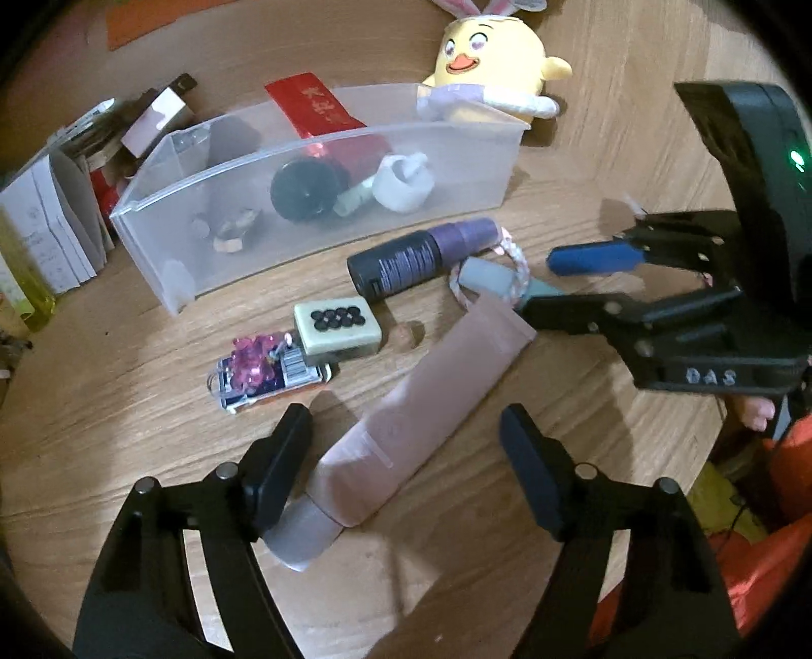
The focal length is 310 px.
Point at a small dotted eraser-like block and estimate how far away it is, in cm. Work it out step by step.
Position in the image: (336, 326)
Edges: (298, 333), (378, 324)
Span in pixels = sqrt((378 - 298)**2 + (333 - 324)**2) = 81 px
Physical span ~ 3.5 cm
Distance = focal length * physical span / span in pixels = 310 * 3.5 / 81 = 13.4 cm
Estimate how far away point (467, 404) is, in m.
0.123
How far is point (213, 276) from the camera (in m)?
0.161
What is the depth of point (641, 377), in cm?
9.0
